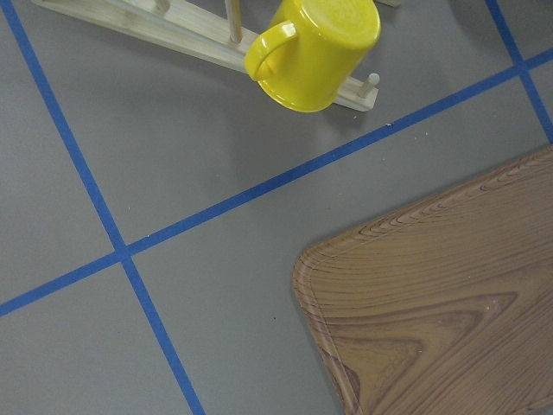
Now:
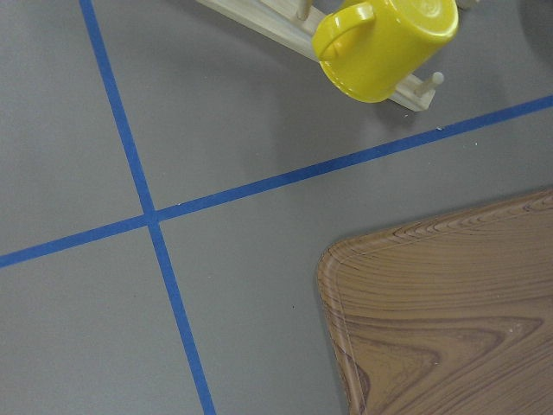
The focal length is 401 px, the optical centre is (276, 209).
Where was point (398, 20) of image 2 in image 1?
[319, 33]
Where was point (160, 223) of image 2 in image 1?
[132, 257]
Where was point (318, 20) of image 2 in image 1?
[252, 40]
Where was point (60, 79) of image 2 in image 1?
[15, 132]
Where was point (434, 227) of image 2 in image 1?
[397, 220]
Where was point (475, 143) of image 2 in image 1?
[426, 133]
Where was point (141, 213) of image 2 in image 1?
[112, 250]
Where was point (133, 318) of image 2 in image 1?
[120, 354]
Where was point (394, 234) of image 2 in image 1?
[360, 233]
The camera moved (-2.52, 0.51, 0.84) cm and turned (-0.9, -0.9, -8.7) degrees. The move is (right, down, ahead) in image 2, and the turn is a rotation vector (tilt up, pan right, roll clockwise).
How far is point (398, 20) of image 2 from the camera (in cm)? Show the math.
Same point in image 1: (319, 33)
Lens distortion: small
Corrected for the turn = (319, 33) rotated by (0.9, 0.9, 8.7) degrees = (353, 34)
Shift in x = 353 - 398 = -45 px
Pixels from centre = 353 - 276 = 77 px
Depth = (focal length * move right - pixels from centre * move ahead) / shift = (401 * (-2.52) - 77 * 0.84) / (-45) = (-1010.52 - 64.68) / (-45) = -1075.2 / (-45) = 23.9 cm
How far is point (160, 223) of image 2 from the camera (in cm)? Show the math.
Same point in image 1: (132, 257)
Lens distortion: small
Corrected for the turn = (132, 257) rotated by (0.9, 0.9, 8.7) degrees = (134, 229)
Shift in x = 134 - 160 = -26 px
Pixels from centre = 134 - 276 = -142 px
Depth = (focal length * move right - pixels from centre * move ahead) / shift = (401 * (-2.52) - (-142) * 0.84) / (-26) = (-1010.52 - (-119.28)) / (-26) = -891.24 / (-26) = 34.3 cm
